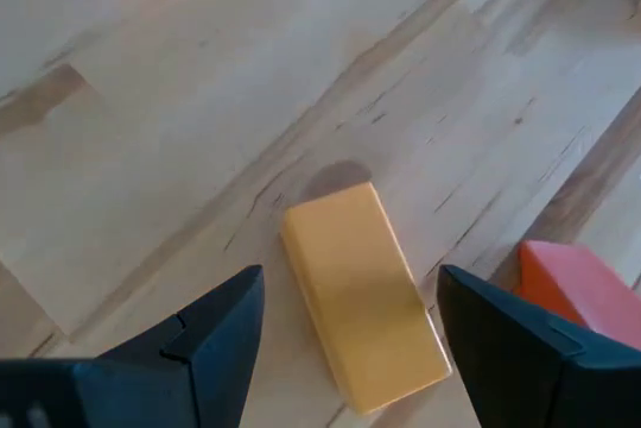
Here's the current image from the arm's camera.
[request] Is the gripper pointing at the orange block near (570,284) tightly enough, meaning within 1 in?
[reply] nope
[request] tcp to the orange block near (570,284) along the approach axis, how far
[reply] Roughly 17 mm.
